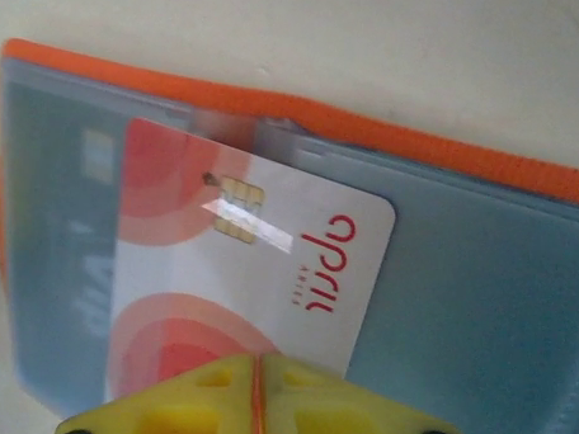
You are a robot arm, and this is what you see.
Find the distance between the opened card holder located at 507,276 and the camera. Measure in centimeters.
It's about 8.5 cm away.
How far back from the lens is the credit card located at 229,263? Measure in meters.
I'd estimate 0.107 m.
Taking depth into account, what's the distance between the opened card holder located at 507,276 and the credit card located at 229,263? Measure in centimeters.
Close to 5.4 cm.
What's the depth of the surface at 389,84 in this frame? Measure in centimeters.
Around 8.7 cm.
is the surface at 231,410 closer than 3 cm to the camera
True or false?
false
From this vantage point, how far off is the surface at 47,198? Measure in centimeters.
Around 12.9 cm.
